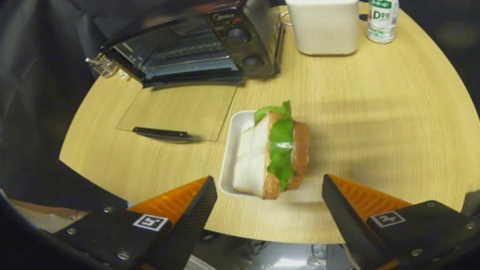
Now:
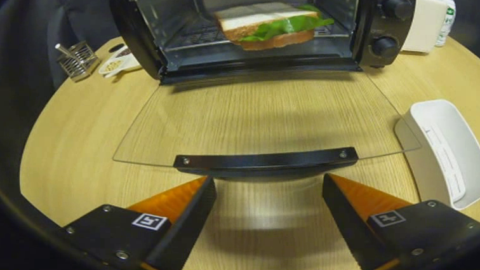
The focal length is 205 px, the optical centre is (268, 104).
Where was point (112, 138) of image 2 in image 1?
[121, 118]
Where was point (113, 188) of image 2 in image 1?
[117, 145]
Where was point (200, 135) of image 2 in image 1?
[155, 118]
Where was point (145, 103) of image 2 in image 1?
[134, 99]
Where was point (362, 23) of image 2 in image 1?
[231, 43]
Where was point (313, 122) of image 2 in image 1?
[205, 114]
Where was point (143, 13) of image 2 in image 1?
[121, 52]
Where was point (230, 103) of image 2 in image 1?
[174, 99]
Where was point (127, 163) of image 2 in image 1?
[125, 132]
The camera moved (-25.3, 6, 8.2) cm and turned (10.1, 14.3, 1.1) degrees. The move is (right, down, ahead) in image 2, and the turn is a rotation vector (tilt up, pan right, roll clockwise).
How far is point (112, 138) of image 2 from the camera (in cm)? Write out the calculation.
In image 1: (121, 118)
Lens distortion: too large to triangulate
Depth by eye: about 22.7 cm
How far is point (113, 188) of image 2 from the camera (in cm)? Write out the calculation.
In image 1: (117, 145)
Lens distortion: too large to triangulate
Depth by eye: about 16.9 cm
